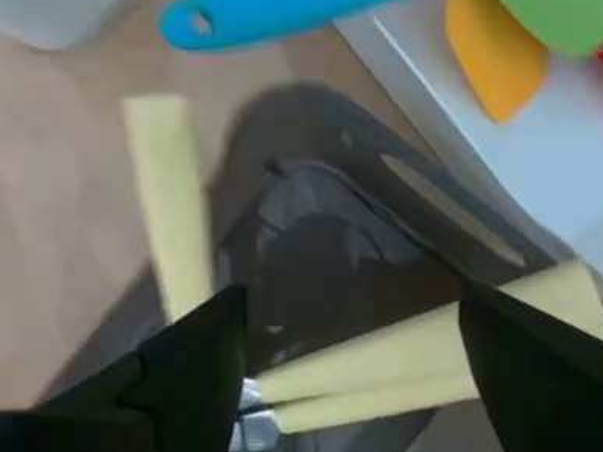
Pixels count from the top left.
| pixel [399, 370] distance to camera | 6 inches |
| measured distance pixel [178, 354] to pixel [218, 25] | 4 inches |
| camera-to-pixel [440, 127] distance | 7 inches |
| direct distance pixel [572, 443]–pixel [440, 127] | 5 inches |
